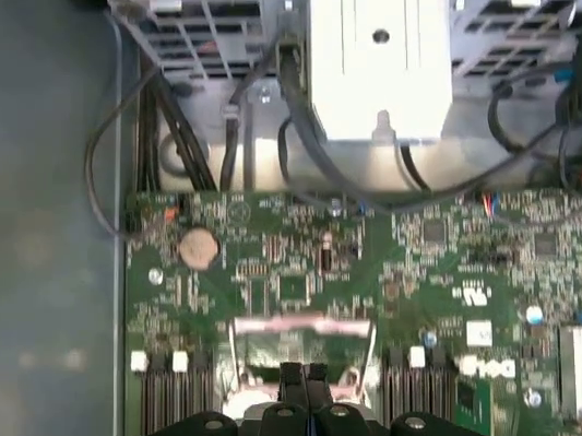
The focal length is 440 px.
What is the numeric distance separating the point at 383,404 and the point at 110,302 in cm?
14.8

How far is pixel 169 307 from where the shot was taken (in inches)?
8.88

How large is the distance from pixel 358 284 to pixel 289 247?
4.1cm

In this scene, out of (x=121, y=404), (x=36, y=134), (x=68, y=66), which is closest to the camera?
(x=36, y=134)

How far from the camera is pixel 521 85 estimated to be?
248 mm

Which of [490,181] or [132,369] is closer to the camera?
[132,369]

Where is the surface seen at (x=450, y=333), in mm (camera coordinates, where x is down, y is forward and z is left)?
(60, 227, -82)

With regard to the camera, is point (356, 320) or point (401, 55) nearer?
point (401, 55)

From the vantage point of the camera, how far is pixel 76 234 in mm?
177

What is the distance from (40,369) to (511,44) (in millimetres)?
236

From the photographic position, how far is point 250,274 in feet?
0.744

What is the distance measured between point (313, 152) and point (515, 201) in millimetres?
128

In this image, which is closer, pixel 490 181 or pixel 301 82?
pixel 301 82

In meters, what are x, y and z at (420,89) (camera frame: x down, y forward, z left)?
(-0.044, 0.149, -0.044)

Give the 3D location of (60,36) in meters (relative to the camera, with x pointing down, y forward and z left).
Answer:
(-0.071, 0.164, 0.090)

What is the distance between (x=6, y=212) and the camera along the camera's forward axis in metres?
0.127

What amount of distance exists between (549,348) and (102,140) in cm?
24.7

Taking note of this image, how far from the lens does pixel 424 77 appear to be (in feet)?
0.489

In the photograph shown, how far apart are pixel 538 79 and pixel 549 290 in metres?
0.114

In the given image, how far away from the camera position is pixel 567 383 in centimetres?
22.1

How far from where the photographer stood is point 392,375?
0.731 ft

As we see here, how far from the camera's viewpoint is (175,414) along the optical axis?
217 millimetres

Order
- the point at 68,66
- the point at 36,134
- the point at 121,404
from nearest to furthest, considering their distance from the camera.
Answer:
the point at 36,134 < the point at 68,66 < the point at 121,404
